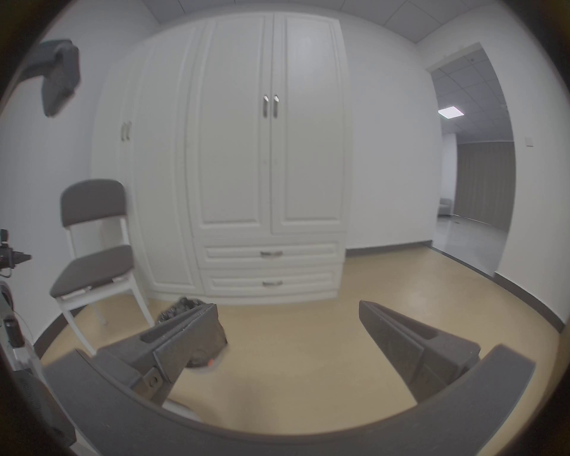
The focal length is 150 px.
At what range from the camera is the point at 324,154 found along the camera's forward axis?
656 mm

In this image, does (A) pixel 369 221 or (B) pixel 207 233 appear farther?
(A) pixel 369 221

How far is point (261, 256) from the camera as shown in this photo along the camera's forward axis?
0.760 meters

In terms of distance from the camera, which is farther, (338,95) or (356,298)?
(356,298)

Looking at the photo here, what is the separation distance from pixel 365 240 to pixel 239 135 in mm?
1367

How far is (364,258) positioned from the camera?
55.95 inches

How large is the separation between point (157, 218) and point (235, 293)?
1.931 feet

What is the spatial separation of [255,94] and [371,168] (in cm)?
111.0

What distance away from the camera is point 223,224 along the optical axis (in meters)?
0.699

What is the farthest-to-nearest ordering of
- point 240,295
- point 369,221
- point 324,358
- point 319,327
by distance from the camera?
point 369,221 > point 240,295 > point 319,327 > point 324,358

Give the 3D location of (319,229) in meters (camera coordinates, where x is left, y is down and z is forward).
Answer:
(-0.172, 0.007, 0.754)

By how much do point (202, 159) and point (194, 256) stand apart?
1.574ft

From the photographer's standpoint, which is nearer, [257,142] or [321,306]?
[257,142]

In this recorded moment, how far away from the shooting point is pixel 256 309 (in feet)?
2.698

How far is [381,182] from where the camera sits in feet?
4.074

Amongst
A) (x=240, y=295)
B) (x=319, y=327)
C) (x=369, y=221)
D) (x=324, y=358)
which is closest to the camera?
(x=324, y=358)

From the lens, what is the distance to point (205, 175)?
62.8cm

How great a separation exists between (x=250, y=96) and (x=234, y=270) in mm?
850

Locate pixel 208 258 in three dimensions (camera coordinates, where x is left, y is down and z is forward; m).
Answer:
(0.394, 0.154, 0.737)

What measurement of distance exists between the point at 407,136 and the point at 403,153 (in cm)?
20.3

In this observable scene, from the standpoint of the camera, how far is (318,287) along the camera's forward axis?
0.857m

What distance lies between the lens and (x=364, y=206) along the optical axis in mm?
1284

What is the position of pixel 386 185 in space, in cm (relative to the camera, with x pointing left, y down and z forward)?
(-94.9, -40.0, 125.7)
